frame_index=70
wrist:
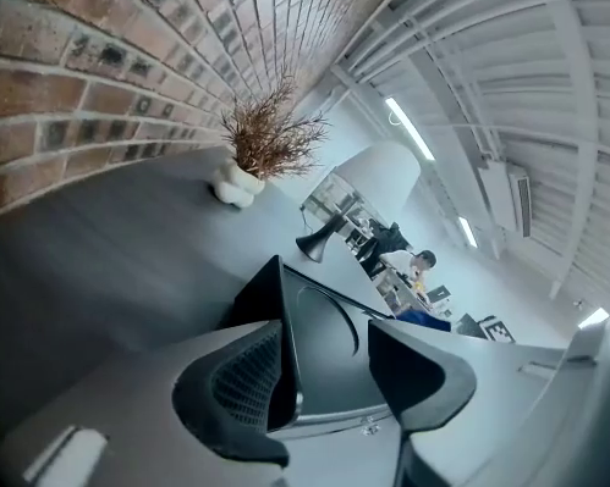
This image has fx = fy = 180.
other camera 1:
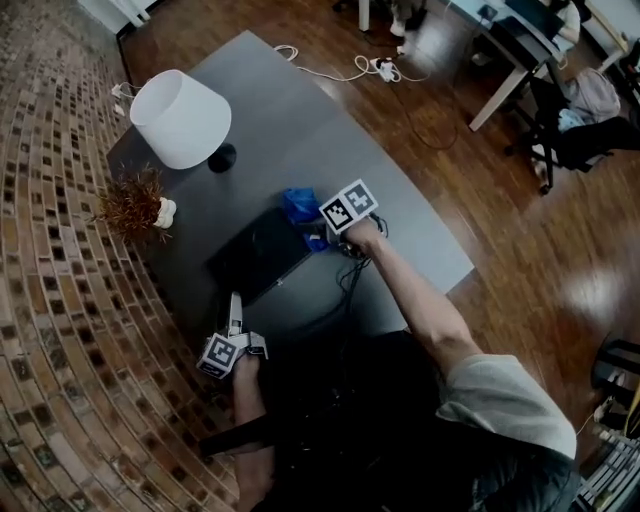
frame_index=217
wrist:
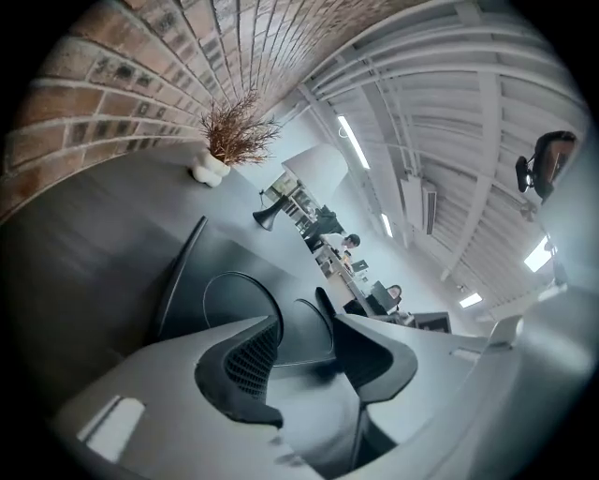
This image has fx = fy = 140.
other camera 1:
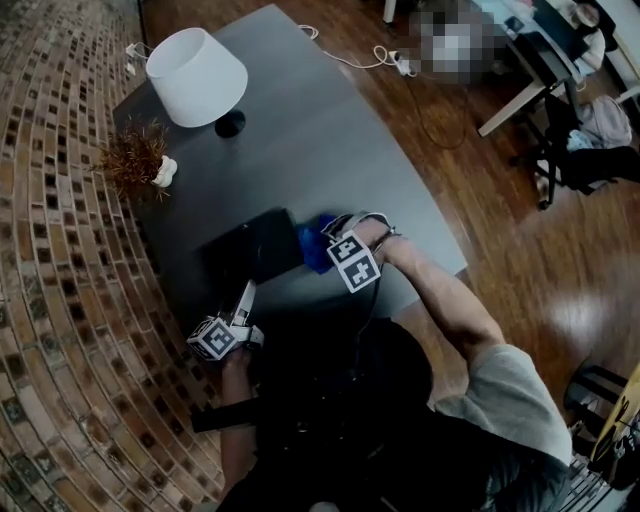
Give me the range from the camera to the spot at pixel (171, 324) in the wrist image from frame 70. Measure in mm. Estimated at 141 mm.
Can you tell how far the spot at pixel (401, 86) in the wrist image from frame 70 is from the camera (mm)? The depth is 1889 mm.
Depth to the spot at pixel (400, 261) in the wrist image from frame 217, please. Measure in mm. Close to 3803 mm.
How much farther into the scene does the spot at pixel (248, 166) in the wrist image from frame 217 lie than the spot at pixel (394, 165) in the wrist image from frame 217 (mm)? Close to 791 mm.
